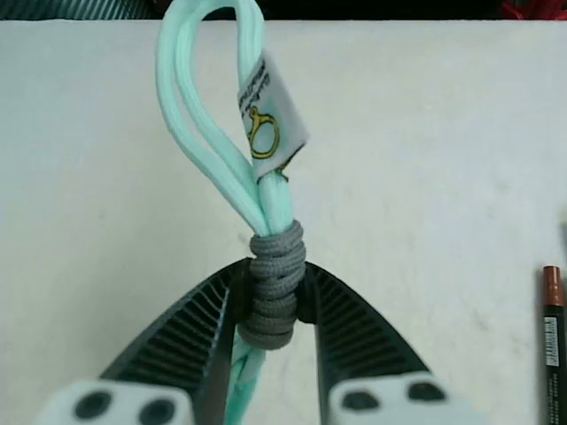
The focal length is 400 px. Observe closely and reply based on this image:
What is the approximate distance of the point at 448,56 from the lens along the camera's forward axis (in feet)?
1.04

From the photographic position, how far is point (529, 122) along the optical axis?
29.6 centimetres

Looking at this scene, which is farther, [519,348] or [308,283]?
[519,348]

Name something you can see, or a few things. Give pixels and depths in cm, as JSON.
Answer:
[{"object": "paper tag", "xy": [271, 116], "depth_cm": 11.6}, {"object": "brown-tipped marker", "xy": [550, 328], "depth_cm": 24.8}]

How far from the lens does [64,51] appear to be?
358 mm

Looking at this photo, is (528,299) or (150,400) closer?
(150,400)

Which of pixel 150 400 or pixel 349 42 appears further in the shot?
pixel 349 42

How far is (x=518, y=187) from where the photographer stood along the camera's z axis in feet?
0.92

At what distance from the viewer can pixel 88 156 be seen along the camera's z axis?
0.32 metres

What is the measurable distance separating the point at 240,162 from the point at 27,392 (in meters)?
0.25

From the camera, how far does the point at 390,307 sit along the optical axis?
0.26 metres

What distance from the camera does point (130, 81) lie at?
0.34 m

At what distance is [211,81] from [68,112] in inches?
4.86

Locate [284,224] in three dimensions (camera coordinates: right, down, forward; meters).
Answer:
(-0.002, 0.004, 0.127)

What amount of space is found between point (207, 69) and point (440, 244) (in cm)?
23.2

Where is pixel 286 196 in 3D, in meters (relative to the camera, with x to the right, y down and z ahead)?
(-0.002, -0.005, 0.127)

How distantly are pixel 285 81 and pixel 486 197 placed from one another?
17.7 centimetres

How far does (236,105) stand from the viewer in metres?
0.32
